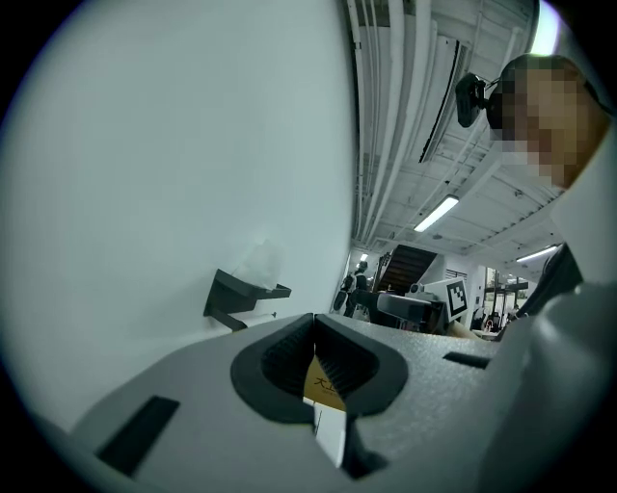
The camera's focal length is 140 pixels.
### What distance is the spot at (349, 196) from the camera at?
Around 169 centimeters.

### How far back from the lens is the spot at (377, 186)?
About 175 centimeters.

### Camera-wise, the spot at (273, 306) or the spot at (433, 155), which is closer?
Pretty sure it's the spot at (273, 306).

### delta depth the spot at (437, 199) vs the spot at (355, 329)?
182 centimeters more distance.

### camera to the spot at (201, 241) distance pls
Around 20 centimeters.

